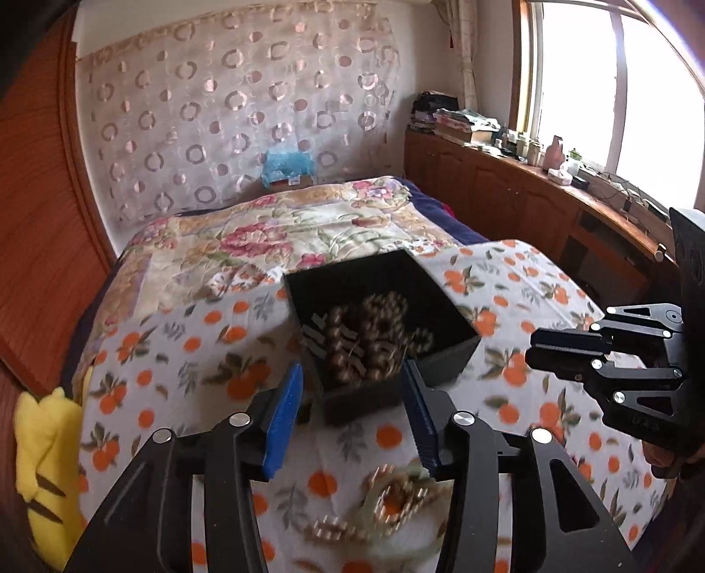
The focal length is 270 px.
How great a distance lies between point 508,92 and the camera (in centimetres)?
123.4

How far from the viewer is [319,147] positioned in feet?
5.807

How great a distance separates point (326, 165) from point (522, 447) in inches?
82.86

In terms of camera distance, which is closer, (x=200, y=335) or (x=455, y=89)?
(x=200, y=335)

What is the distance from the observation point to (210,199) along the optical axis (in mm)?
1695

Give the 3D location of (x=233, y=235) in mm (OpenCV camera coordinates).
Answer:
(-483, -263, 1009)

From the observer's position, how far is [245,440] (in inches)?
2.76

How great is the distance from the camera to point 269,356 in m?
0.242

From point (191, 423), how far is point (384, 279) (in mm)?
233

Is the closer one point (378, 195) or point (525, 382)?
point (525, 382)

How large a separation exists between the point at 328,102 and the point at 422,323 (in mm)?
1941

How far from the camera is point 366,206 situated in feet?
3.868

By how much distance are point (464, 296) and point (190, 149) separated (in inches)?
76.55

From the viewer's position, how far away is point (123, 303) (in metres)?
0.615

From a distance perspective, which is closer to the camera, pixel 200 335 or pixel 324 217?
pixel 200 335

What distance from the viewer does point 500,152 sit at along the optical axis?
130.8cm

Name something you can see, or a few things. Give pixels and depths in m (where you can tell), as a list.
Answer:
- floral quilt (273, 229): 1.026 m
- pale bead bracelet (387, 498)
- yellow plush toy (48, 463)
- cluttered wooden cabinet (506, 190): 1.236 m
- orange-print cloth (528, 282): 0.326 m
- black box (445, 366): 0.193 m

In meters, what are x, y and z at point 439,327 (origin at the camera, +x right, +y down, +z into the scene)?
(0.080, 0.025, 0.239)
